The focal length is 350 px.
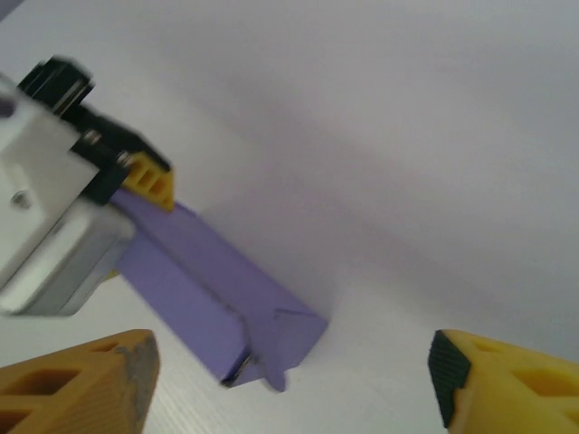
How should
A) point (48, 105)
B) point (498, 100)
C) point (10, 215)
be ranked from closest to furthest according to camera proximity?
1. point (10, 215)
2. point (48, 105)
3. point (498, 100)

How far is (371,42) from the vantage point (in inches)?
13.55

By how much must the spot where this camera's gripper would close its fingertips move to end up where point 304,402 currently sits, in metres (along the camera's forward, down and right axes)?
(0.147, 0.092, 0.008)

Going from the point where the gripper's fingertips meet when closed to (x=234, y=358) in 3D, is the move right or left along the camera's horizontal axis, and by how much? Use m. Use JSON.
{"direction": "left", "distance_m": 0.024}

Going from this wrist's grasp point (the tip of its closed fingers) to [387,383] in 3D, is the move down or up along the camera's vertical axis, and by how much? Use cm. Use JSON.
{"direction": "down", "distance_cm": 7.5}

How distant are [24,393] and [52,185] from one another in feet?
0.245

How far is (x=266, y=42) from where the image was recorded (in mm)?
383

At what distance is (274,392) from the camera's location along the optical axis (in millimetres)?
248

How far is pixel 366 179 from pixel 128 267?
0.193 metres

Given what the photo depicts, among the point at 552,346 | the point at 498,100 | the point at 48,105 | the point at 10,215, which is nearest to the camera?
the point at 10,215

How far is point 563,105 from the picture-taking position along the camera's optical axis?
10.66 inches

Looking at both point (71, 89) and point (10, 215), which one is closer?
point (10, 215)

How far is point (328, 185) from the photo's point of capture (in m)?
0.298

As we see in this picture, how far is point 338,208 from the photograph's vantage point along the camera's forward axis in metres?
0.288

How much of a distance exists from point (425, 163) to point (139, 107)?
313 mm

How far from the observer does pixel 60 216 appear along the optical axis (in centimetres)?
11.9

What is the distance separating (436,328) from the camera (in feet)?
0.775

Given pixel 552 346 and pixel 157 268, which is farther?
pixel 552 346

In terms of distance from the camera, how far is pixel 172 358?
10.91 inches

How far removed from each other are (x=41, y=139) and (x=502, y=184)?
28.0cm

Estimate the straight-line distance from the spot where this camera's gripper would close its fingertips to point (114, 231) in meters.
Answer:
0.089

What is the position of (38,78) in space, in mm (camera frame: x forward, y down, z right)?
(177, -70, -128)

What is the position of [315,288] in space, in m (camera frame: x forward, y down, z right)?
(0.268, 0.055, 0.018)

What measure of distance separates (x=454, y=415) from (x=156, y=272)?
0.434ft

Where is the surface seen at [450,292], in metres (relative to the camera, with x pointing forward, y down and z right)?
(0.242, 0.052, 0.110)

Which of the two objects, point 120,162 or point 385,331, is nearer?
point 120,162

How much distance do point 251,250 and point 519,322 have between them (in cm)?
19.6
